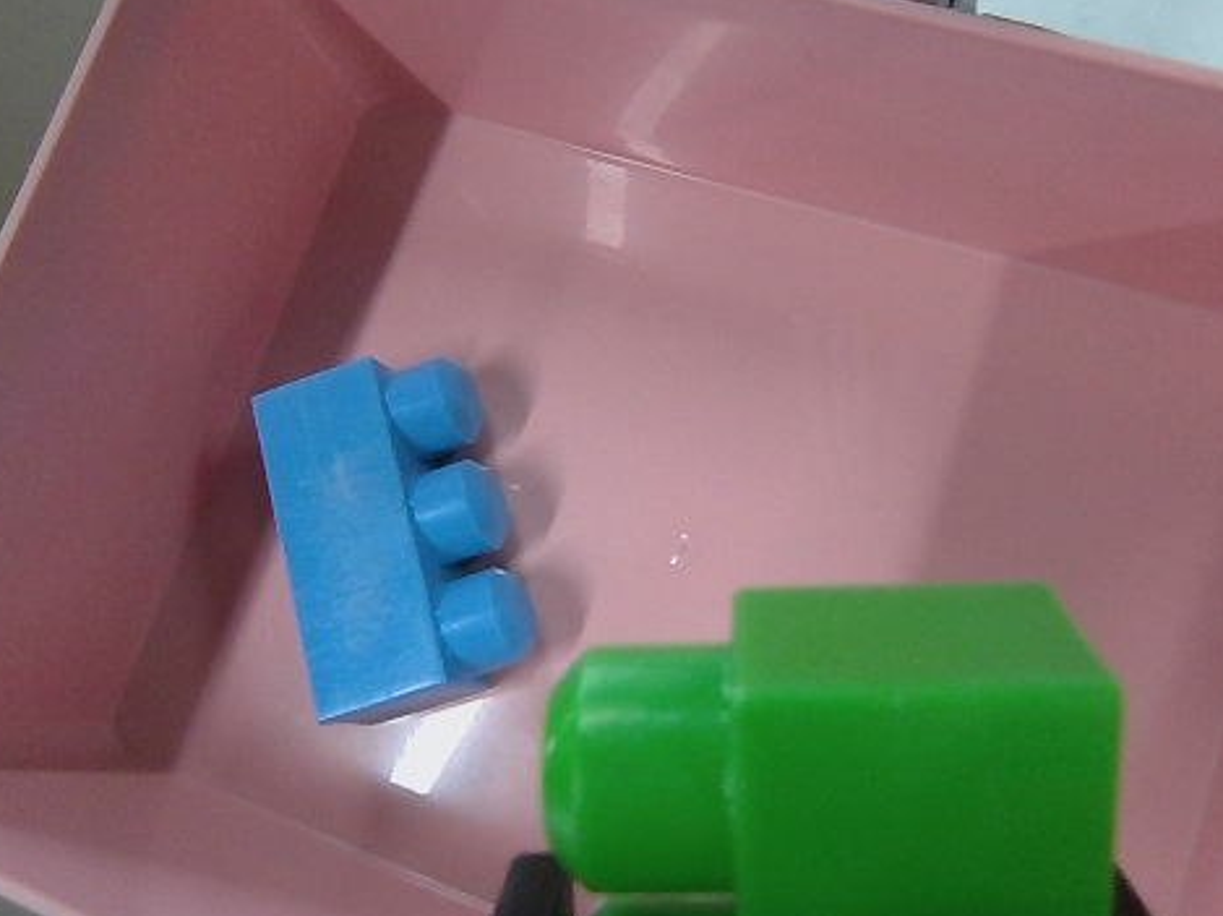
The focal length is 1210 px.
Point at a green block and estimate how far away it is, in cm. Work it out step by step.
Position in the image: (882, 773)
Endpoints: (554, 844), (1109, 844)
Apparent size = 1109 - 554 = 555 px
Physical size ≈ 5.6 cm
Distance from the camera = focal length × physical size / apparent size = 1210 × 5.6 / 555 = 12.2 cm
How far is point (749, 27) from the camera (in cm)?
28.6
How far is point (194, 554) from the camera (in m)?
0.372
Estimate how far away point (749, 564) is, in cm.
34.4
